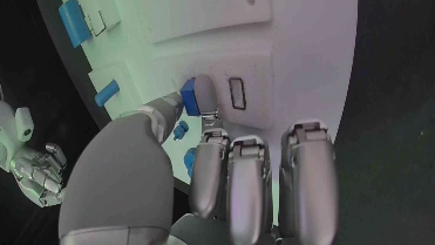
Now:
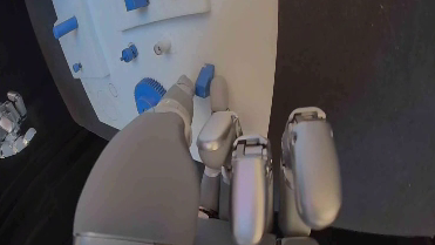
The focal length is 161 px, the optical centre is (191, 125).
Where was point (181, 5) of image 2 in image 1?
[243, 117]
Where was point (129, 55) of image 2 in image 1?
[180, 133]
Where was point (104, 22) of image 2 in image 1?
[150, 94]
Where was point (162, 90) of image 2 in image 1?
hidden
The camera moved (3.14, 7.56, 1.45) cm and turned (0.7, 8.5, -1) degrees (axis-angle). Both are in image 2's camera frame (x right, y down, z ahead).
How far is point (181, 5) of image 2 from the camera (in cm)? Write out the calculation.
In image 1: (243, 117)
Lens distortion: too large to triangulate
Estimated depth ≈ 11.8 cm
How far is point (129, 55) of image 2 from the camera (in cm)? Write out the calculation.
In image 1: (180, 133)
Lens distortion: too large to triangulate
Estimated depth ≈ 17.2 cm
